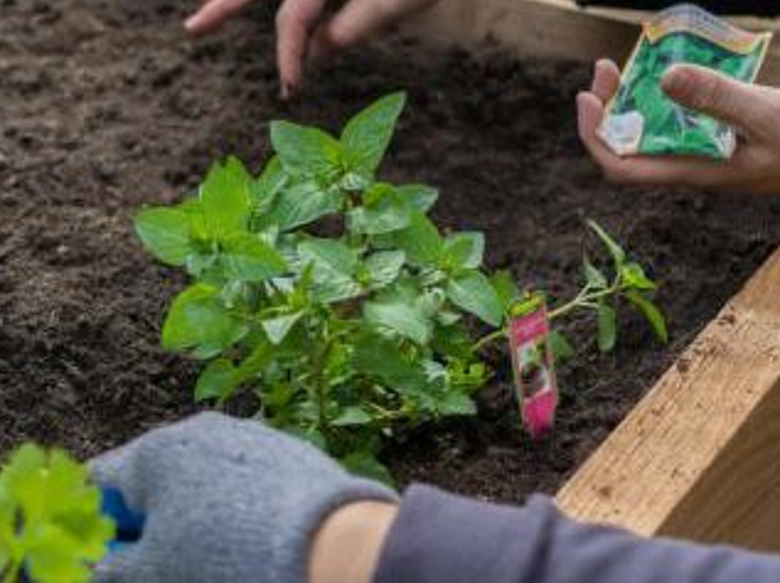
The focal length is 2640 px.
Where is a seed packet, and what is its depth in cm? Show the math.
Location: (653, 107)
Endpoints: (626, 153), (727, 23)
Apparent span = √((727 − 626)² + (153 − 23)²) = 165 px
True span ≈ 9.5 cm
Distance = focal length × true span / apparent span = 2640 × 9.5 / 165 = 152.0 cm
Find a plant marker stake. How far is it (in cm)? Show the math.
Location: (532, 365)
Endpoints: (530, 296), (540, 436)
Apparent span = √((540 − 530)² + (436 − 296)²) = 140 px
True span ≈ 7.2 cm
Distance = focal length × true span / apparent span = 2640 × 7.2 / 140 = 135.8 cm
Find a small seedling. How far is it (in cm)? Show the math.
Location: (348, 291)
Endpoints: (136, 232), (663, 335)
Apparent span = √((663 − 136)² + (335 − 232)²) = 537 px
True span ≈ 26.8 cm
Distance = focal length × true span / apparent span = 2640 × 26.8 / 537 = 131.8 cm
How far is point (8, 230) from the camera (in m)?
1.59
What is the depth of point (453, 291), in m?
1.31
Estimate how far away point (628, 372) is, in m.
1.45
